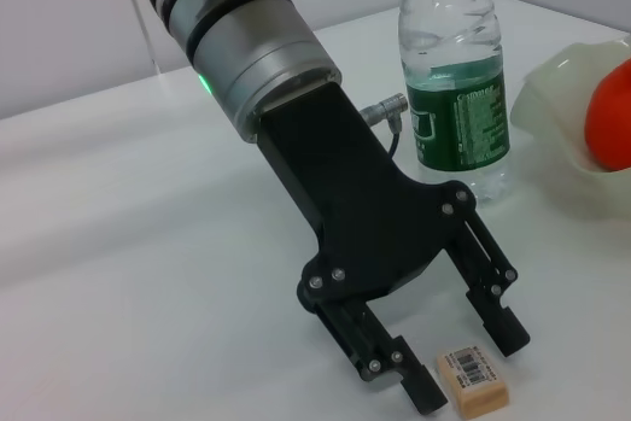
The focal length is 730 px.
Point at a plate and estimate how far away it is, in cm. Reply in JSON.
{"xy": [561, 91], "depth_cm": 49.1}
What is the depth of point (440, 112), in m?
0.424
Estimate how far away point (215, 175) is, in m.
0.562
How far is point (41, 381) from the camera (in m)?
0.378
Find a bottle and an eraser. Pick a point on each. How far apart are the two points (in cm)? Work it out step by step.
Bottle: pixel (456, 77), depth ~ 41.2 cm
Eraser: pixel (471, 380), depth ~ 31.1 cm
Offset across the image ~ 14.6 cm
Depth offset = 41.2 - 31.1 = 10.1 cm
Total distance = sqrt(offset across the image**2 + depth offset**2) = sqrt(14.6**2 + 10.1**2) = 17.8 cm
